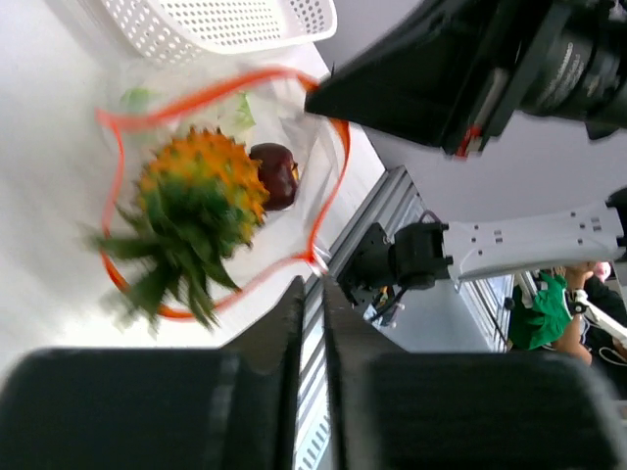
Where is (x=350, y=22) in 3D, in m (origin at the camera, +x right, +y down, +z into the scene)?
(0.065, -0.385, 0.695)

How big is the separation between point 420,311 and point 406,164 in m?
0.309

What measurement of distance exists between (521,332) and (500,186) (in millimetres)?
883

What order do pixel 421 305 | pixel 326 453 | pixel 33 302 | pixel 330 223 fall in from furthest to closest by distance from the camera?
pixel 421 305, pixel 330 223, pixel 326 453, pixel 33 302

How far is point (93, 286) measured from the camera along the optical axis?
0.317m

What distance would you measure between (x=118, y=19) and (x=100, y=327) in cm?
30.6

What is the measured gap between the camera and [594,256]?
43.1 cm

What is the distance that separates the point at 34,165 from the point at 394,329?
534 mm

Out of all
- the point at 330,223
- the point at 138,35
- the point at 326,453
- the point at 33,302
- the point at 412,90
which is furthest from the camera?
the point at 330,223

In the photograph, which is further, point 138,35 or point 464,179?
point 464,179

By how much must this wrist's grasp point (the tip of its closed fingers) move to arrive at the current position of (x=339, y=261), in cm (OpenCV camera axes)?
(3.9, 2.5, 42.8)

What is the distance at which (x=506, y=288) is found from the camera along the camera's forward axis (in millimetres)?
1145

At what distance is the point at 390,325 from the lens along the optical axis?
2.058 ft

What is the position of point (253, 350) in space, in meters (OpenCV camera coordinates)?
(-0.013, 0.024, 0.080)

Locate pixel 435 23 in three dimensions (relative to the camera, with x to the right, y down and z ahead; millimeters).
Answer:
(58, -101, 183)

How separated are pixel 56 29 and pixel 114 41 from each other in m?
0.052

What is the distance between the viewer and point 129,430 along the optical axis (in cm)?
3.0

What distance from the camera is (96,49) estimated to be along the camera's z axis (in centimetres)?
37.3

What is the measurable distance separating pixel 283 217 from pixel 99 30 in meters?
0.283

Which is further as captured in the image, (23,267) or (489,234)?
(489,234)

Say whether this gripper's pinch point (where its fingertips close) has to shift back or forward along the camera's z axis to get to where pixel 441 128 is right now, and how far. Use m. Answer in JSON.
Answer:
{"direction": "forward", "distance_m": 0.053}

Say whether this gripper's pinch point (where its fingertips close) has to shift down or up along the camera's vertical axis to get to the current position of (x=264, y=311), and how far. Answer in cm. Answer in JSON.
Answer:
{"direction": "down", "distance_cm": 7.4}

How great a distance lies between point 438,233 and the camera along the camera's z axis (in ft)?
1.658

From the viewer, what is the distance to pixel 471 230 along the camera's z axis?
19.26 inches

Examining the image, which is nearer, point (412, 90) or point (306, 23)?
point (412, 90)

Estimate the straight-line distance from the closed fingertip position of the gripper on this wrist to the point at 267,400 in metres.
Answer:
0.096

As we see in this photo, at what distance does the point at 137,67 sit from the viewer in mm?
403
